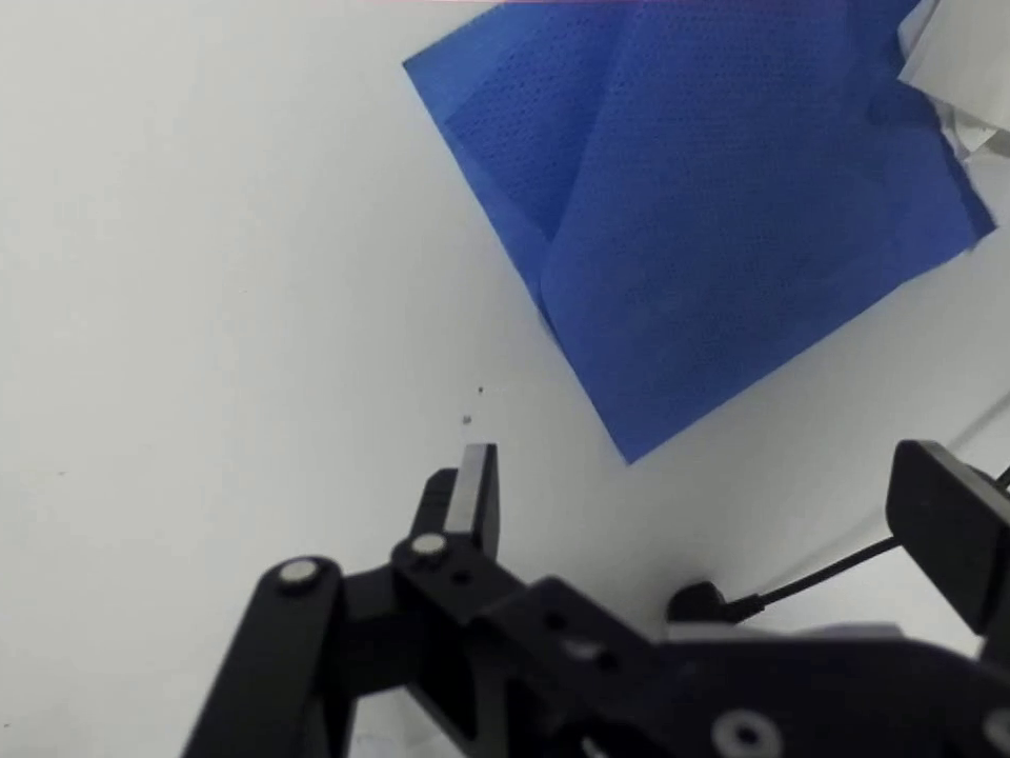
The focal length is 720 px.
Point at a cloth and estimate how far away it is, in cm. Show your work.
Position in the image: (710, 166)
Opposite edges: (514, 262), (898, 47)
Size in the image = sqrt((898 - 514)^2 + (262 - 47)^2) = 440 px
True size ≈ 20.5 cm
Distance = focal length * true size / size in the image = 720 * 20.5 / 440 = 33.5 cm
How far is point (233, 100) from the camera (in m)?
0.256
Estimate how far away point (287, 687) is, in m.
0.084
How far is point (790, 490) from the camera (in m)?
0.488
